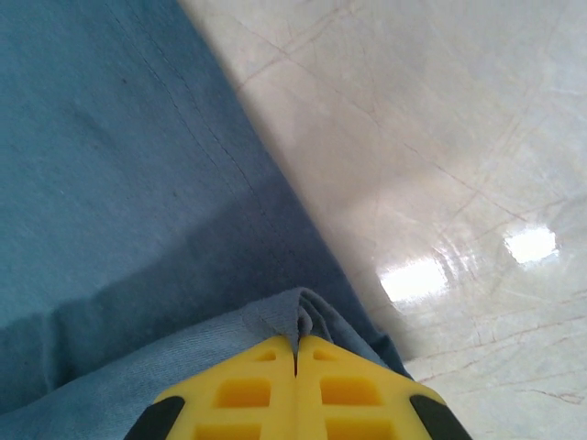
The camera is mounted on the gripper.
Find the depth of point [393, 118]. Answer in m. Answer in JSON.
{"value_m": 0.102}
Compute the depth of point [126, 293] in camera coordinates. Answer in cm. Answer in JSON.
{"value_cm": 15.3}
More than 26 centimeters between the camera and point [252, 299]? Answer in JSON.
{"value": false}
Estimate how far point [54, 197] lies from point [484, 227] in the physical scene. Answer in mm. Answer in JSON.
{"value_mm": 155}
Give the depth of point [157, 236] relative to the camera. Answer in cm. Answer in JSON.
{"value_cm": 13.8}
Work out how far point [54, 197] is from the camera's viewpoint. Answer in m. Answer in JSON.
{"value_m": 0.139}
